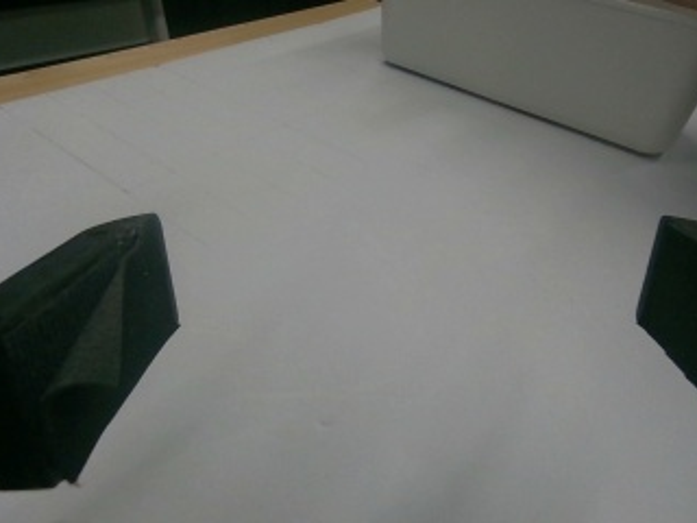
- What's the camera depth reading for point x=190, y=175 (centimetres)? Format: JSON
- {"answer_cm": 28.7}
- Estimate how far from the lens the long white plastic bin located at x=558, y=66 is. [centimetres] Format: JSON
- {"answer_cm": 33.4}
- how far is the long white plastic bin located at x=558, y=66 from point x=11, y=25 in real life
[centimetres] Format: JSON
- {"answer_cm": 148.2}
